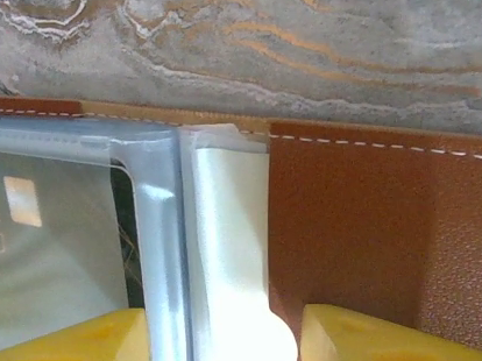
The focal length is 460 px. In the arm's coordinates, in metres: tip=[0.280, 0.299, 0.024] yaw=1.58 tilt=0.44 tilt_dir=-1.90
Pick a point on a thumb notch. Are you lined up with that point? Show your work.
Thumb notch: pixel (278, 351)
Going straight down, the gripper lands at: (228, 324)
Gap right in the image: about 0.009 m
Gap up in the image: about -0.007 m
Image right, in the arm's axes = (cos(yaw), sin(yaw)) = (cos(1.58), sin(1.58)) = (-0.009, 1.000)
Image up, in the arm's axes = (-sin(yaw), cos(yaw)) = (-1.000, -0.009)
Move = gap right * image right + gap up * image up = 0.009 * (-0.009, 1.000) + (-0.007) * (-1.000, -0.009) = (0.007, 0.009) m
New position = tip + move = (0.280, 0.299) + (0.007, 0.009) = (0.287, 0.308) m
Length of the move = sqrt(0.007^2 + 0.009^2) = 0.011 m
Lined up (within 0.02 m)? 0.011 < 0.02, so yes
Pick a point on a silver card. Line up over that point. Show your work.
Silver card: pixel (34, 236)
Going straight down, the gripper lands at: (228, 324)
Gap right in the image: about -0.041 m
Gap up in the image: about 0.017 m
Image right, in the arm's axes = (cos(yaw), sin(yaw)) = (cos(1.58), sin(1.58)) = (-0.009, 1.000)
Image up, in the arm's axes = (-sin(yaw), cos(yaw)) = (-1.000, -0.009)
Move = gap right * image right + gap up * image up = -0.041 * (-0.009, 1.000) + 0.017 * (-1.000, -0.009) = (-0.017, -0.041) m
New position = tip + move = (0.280, 0.299) + (-0.017, -0.041) = (0.263, 0.258) m
Length of the move = sqrt((-0.017)^2 + (-0.041)^2) = 0.044 m
Lined up before the move (within 0.02 m)? 0.044 >= 0.02, so no
